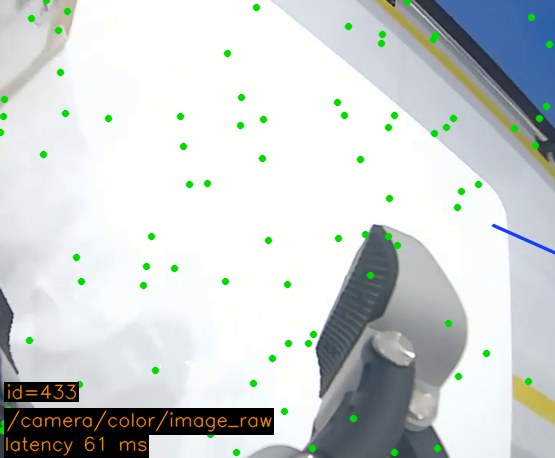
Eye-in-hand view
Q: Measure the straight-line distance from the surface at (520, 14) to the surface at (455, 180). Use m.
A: 2.194 m.
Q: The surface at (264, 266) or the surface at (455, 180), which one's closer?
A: The surface at (264, 266).
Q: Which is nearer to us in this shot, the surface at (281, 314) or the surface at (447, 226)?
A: The surface at (281, 314).
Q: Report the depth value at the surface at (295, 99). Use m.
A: 0.307 m.
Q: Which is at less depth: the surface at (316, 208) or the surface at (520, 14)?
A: The surface at (316, 208).
